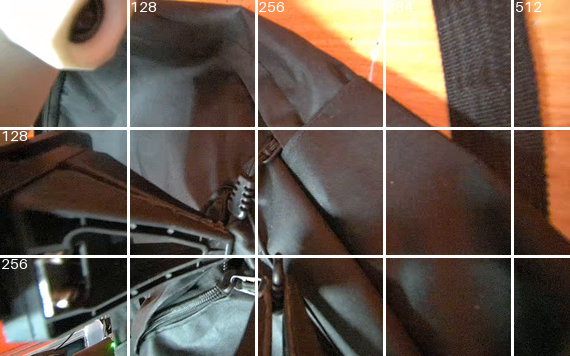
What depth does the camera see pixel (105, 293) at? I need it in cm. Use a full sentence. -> The distance between the lens and pixel (105, 293) is 9.4 centimeters.
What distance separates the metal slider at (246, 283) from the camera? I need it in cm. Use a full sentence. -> The scene depth at the metal slider at (246, 283) is 12.9 centimeters.
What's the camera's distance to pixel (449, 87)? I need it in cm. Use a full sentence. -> The picture puts pixel (449, 87) at a depth of 8.9 centimeters.
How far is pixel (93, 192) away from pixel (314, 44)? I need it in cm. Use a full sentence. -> The 3D distance between pixel (93, 192) and pixel (314, 44) comes to 13.8 centimeters.
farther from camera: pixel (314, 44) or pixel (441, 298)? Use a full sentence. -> Given pixel (314, 44) and pixel (441, 298), the farther one from the lens is pixel (314, 44).
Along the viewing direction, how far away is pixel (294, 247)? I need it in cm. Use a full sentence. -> Along the camera's viewing axis, pixel (294, 247) is 11.1 centimeters out.
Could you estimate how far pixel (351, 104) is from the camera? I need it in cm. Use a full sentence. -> The distance between the lens and pixel (351, 104) is 10.7 centimeters.
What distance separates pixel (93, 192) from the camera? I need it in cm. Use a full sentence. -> The camera sees pixel (93, 192) at a depth of 8.8 centimeters.
